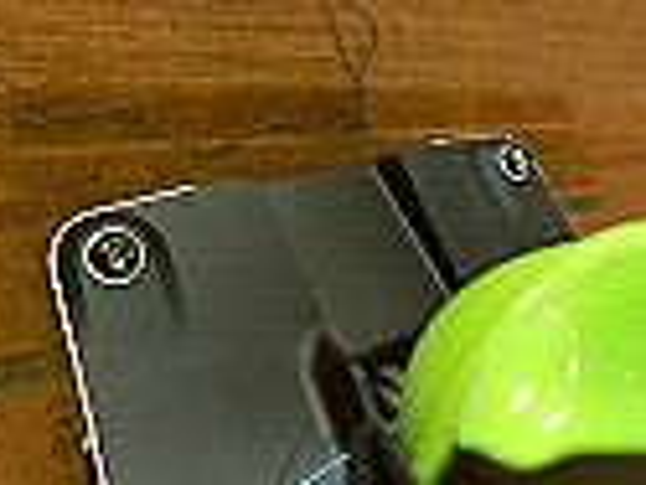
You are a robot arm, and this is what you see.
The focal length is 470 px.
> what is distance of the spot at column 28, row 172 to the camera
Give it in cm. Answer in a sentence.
From where the picture was taken, the spot at column 28, row 172 is about 68.6 centimetres away.
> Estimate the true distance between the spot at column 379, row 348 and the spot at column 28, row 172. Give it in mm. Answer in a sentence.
Measured point to point, the spot at column 379, row 348 and the spot at column 28, row 172 are 570 millimetres apart.
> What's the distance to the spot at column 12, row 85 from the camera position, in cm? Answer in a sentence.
The estimated depth of the spot at column 12, row 85 from the camera is 71.0 centimetres.
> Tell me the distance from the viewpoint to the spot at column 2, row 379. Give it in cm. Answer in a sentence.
The spot at column 2, row 379 is at a depth of 60.8 centimetres.
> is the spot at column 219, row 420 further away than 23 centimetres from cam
yes
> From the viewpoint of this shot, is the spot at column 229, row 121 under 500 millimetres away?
no
